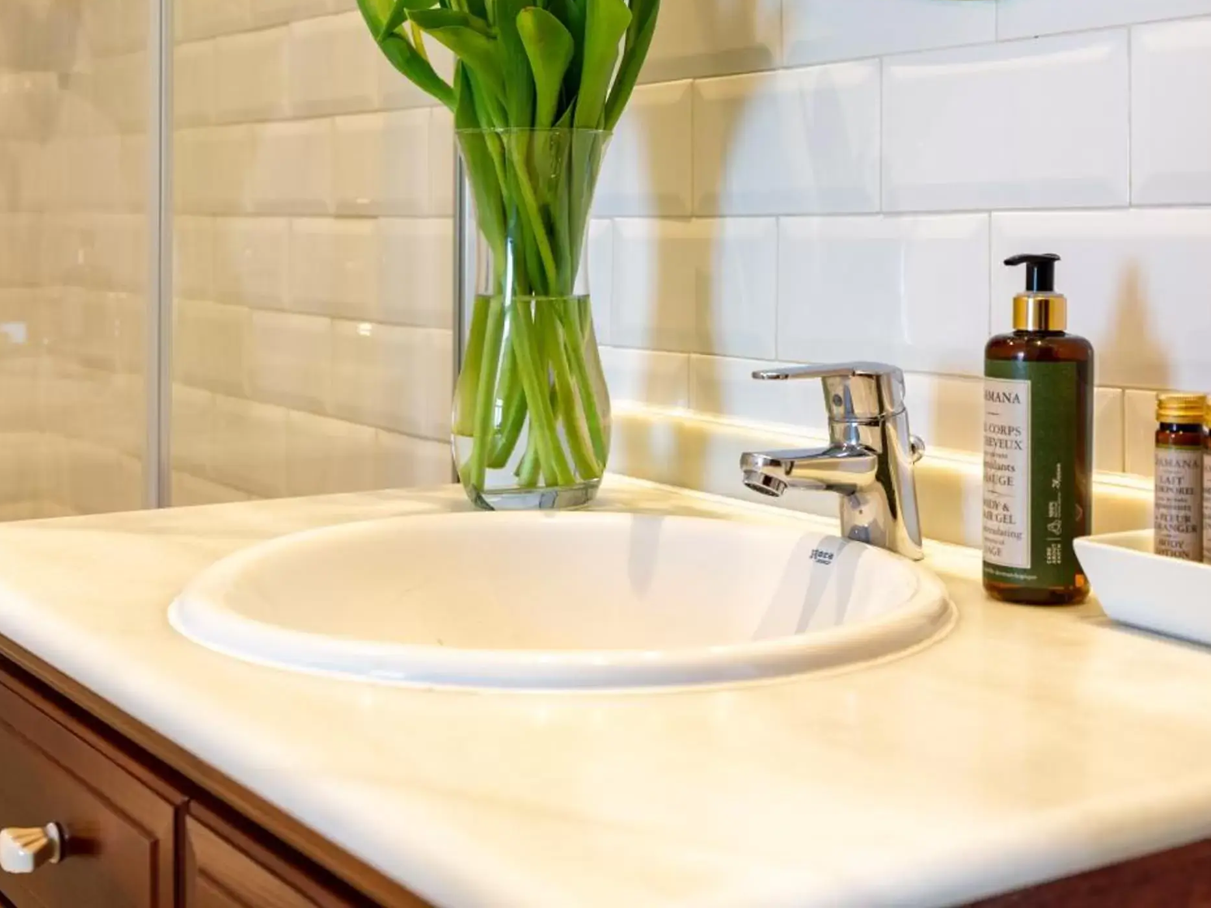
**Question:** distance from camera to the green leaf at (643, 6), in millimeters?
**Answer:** It's 1660 mm away.

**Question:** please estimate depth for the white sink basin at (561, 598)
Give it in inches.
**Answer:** The white sink basin at (561, 598) sits about 58.9 in away.

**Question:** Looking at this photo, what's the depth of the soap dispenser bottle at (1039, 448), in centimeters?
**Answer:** It's 129.4 cm away.

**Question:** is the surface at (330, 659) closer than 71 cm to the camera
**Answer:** No.

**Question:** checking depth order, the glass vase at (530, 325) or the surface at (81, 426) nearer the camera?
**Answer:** The glass vase at (530, 325), I think.

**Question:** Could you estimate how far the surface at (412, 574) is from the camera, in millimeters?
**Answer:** Looks like 1469 mm.

